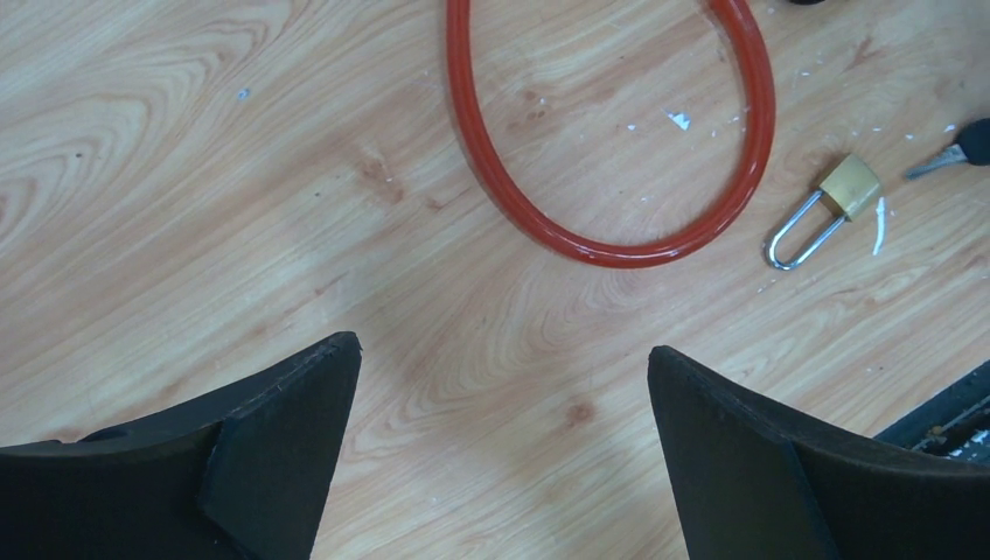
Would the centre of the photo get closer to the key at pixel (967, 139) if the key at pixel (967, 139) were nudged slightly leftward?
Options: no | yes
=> yes
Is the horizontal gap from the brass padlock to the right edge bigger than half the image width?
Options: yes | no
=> no
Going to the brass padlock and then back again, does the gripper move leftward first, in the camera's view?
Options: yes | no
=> no
